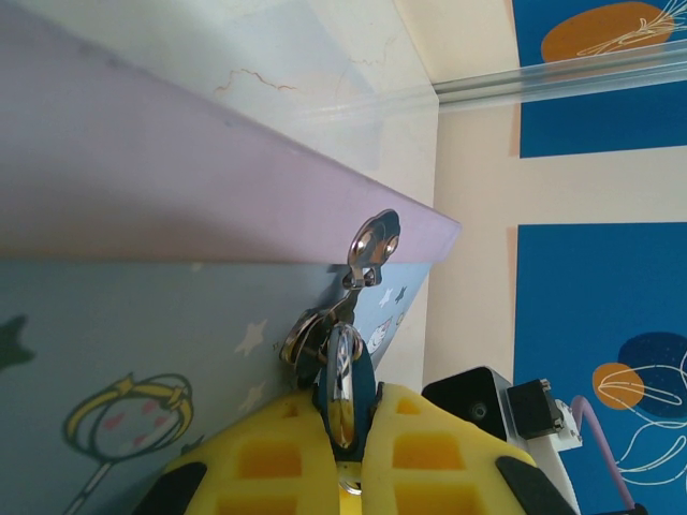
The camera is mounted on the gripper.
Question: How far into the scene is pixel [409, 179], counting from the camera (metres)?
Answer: 0.570 m

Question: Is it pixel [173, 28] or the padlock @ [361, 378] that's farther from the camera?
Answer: pixel [173, 28]

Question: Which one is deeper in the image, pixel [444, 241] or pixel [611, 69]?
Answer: pixel [611, 69]

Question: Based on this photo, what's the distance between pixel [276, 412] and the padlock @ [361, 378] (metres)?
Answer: 0.017 m

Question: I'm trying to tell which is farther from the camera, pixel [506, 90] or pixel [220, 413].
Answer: pixel [506, 90]

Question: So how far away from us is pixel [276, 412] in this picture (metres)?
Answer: 0.079 m

